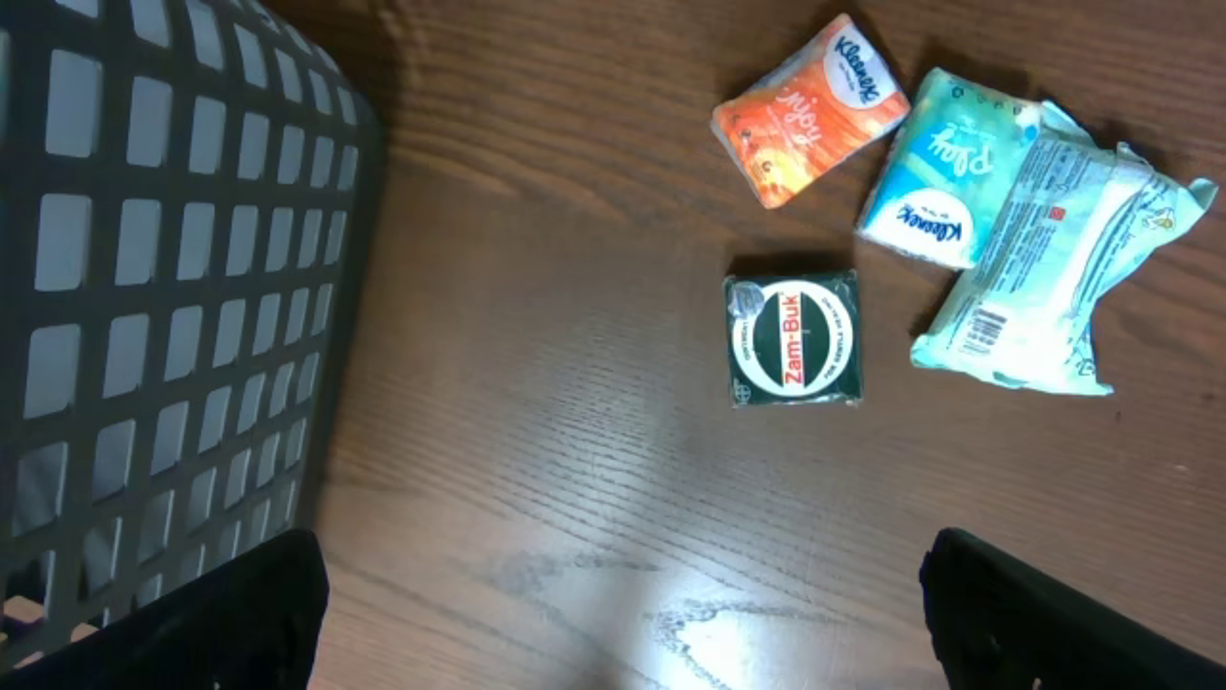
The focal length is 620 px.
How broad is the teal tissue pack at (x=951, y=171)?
Approximately 51 mm.
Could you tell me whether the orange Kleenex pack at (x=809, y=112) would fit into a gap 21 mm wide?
No.
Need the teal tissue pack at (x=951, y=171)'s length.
It comes to about 75 mm.
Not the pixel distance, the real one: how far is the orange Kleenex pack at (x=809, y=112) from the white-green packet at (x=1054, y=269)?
My estimate is 122 mm.
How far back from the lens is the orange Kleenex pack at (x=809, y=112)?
Around 269 mm.
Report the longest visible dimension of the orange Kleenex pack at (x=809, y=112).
Maybe 74 mm.
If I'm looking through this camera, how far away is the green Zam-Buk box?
Somewhere near 295 mm.
